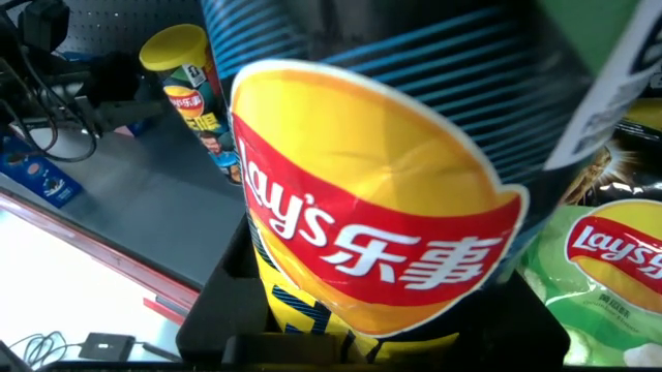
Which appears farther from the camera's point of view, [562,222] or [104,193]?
[104,193]

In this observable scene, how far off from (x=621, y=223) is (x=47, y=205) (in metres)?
0.68

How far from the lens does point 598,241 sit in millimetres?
209

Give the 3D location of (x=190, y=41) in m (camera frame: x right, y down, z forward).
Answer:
(-0.128, -0.134, 0.317)

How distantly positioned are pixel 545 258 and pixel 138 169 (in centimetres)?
53.9

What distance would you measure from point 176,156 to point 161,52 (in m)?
0.23

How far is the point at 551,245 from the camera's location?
0.739ft

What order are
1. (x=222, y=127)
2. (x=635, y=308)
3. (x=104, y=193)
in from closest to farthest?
(x=635, y=308) < (x=222, y=127) < (x=104, y=193)

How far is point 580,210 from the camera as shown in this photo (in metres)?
0.21

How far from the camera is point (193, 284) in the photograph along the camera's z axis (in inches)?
15.56

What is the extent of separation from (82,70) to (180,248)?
235mm

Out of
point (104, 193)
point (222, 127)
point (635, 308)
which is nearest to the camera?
point (635, 308)

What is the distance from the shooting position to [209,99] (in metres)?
0.34

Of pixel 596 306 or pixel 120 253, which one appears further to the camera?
pixel 120 253

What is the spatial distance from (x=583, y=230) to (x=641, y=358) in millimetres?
98

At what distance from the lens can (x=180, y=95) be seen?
0.33 metres

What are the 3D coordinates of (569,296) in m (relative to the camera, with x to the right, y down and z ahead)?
(0.168, 0.078, 0.231)

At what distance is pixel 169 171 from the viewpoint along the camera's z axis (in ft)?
1.68

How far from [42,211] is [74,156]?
0.347 ft

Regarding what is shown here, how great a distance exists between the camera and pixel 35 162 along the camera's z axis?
0.47 m

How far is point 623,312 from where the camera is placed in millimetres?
215

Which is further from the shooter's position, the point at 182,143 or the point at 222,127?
the point at 182,143

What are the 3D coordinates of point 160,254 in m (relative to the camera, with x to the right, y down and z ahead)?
(-0.212, 0.091, 0.429)
